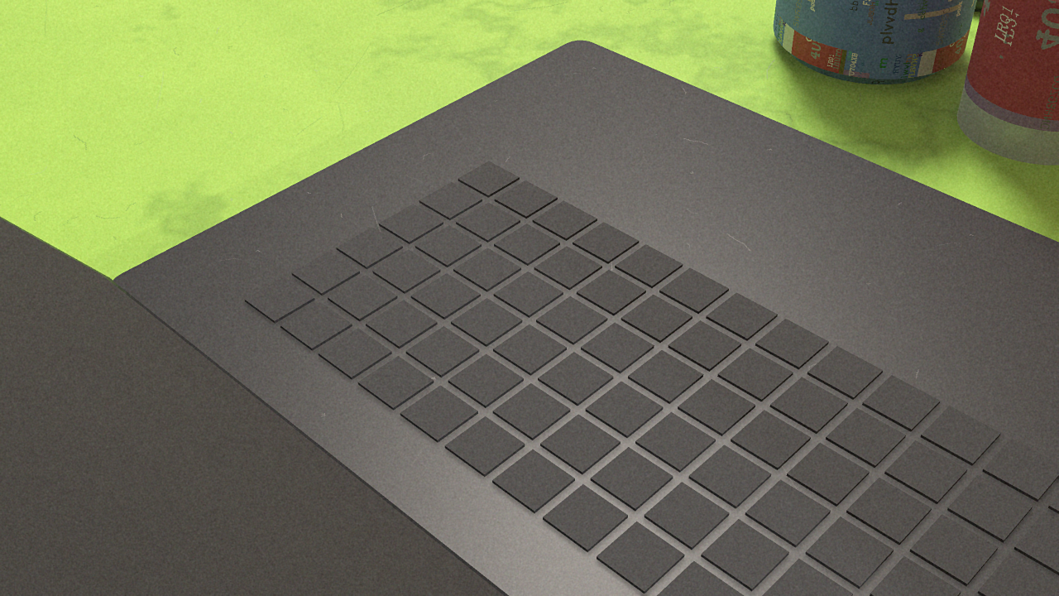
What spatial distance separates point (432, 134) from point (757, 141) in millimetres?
125

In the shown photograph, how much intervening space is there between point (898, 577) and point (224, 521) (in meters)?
0.193

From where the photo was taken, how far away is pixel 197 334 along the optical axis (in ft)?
1.265

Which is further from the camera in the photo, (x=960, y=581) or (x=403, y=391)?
(x=403, y=391)

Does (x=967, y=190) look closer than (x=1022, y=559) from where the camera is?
No

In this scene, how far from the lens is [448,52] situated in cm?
55.1

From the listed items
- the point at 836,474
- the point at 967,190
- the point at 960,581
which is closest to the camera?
the point at 960,581

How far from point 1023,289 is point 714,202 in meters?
0.107

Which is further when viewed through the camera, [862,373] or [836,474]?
[862,373]

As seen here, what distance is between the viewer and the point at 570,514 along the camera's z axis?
325 mm

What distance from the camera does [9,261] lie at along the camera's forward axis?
28.6 centimetres

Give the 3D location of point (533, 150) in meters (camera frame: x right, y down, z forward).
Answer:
(0.001, -0.056, 0.465)

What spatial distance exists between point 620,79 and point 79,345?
310mm

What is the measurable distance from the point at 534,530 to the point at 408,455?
4.4cm

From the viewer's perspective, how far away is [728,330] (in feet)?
1.257

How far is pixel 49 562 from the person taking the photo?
11.5 centimetres

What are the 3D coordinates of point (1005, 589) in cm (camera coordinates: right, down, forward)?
(11.8, 7.2, 30.5)

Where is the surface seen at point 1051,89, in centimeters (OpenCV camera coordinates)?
(19.3, -7.7, 45.4)

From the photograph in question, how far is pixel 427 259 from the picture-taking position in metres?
0.413

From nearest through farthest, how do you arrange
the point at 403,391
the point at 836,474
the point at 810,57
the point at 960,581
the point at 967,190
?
the point at 960,581
the point at 836,474
the point at 403,391
the point at 967,190
the point at 810,57

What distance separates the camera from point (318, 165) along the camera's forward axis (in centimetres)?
48.1

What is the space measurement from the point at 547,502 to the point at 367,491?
0.049 metres

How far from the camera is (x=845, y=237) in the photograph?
1.376 ft
